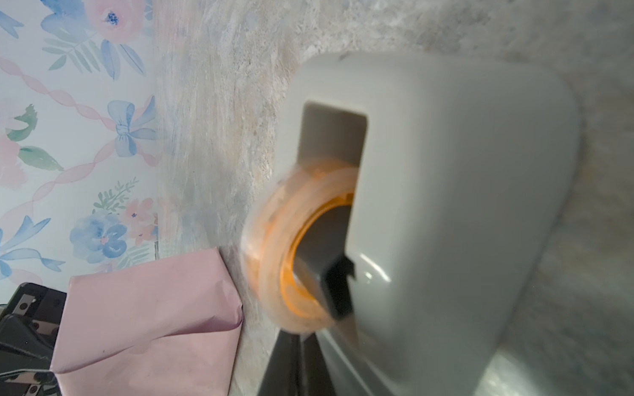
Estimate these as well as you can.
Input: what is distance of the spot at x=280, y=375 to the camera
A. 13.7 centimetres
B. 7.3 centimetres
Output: B.
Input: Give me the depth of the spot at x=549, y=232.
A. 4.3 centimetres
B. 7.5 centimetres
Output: B.
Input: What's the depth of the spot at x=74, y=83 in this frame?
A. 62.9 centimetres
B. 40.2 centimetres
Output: A.
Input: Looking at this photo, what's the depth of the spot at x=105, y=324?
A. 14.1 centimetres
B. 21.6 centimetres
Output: B.
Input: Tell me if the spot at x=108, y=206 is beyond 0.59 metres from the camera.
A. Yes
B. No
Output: A.
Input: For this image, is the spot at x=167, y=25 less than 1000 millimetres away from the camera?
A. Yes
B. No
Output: A.
